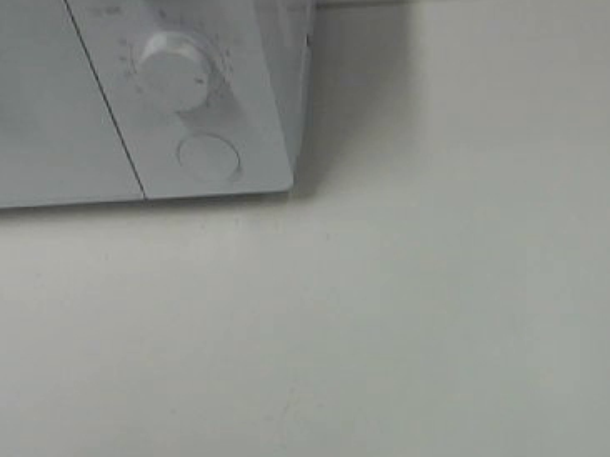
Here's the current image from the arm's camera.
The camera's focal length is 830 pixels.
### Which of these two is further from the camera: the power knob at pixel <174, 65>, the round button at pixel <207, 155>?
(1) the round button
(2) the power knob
(1)

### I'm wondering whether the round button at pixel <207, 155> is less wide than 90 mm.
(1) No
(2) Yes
(2)

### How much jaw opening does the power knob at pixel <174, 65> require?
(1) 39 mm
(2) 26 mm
(1)

